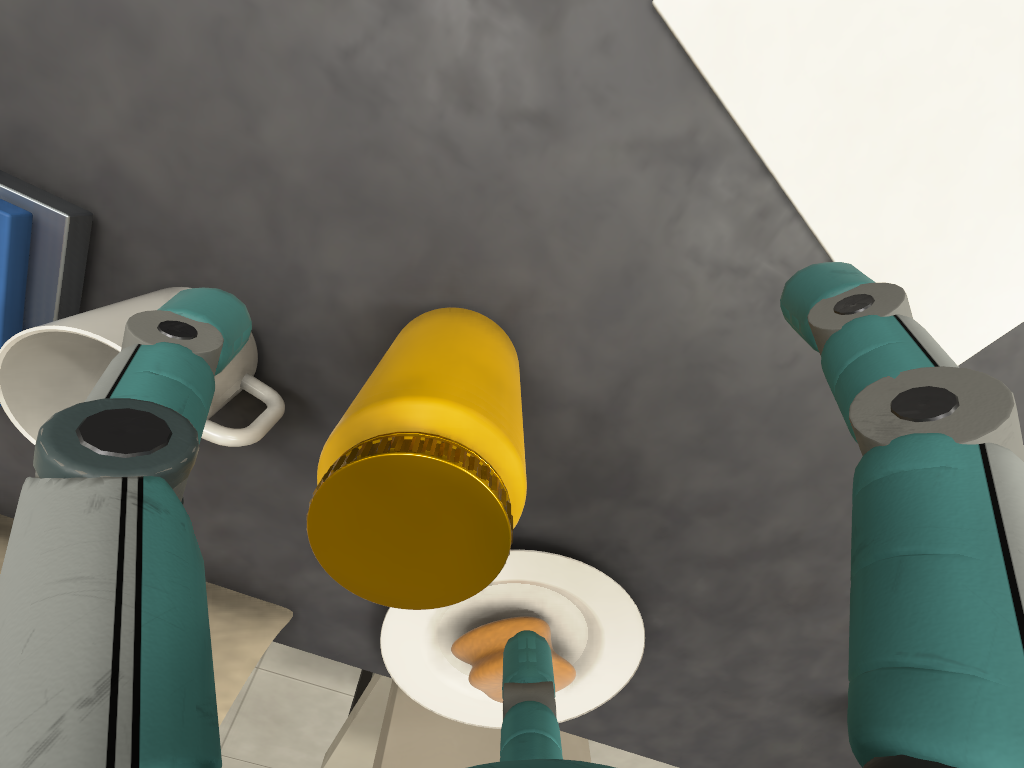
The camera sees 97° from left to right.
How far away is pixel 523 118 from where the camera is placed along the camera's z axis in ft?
0.915

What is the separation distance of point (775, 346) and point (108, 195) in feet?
1.537

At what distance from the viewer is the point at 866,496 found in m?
0.074

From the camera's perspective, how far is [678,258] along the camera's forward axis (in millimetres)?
315

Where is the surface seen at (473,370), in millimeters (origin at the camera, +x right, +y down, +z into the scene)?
(-19, -7, 231)

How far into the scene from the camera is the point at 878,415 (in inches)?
3.22

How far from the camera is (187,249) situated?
1.013 feet

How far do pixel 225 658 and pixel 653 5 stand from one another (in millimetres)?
559

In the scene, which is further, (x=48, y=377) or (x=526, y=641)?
(x=48, y=377)

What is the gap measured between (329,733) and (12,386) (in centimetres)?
211.2

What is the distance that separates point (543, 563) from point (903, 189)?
0.380 m

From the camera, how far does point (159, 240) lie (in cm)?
30.6

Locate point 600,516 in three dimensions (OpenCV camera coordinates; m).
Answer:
(0.079, 0.118, 0.407)

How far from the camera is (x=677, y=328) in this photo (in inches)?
13.21

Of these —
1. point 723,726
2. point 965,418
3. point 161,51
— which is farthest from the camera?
point 723,726

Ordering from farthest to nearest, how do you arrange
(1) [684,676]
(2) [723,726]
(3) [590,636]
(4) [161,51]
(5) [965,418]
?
1. (2) [723,726]
2. (1) [684,676]
3. (3) [590,636]
4. (4) [161,51]
5. (5) [965,418]

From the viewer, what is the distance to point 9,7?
10.00 inches

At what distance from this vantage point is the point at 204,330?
118 mm

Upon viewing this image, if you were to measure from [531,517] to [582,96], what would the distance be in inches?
12.63

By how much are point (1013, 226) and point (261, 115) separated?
0.490 m

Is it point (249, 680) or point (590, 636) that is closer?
point (590, 636)

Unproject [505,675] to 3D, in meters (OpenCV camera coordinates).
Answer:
(-0.003, 0.121, 0.190)

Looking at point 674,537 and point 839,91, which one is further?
point 674,537
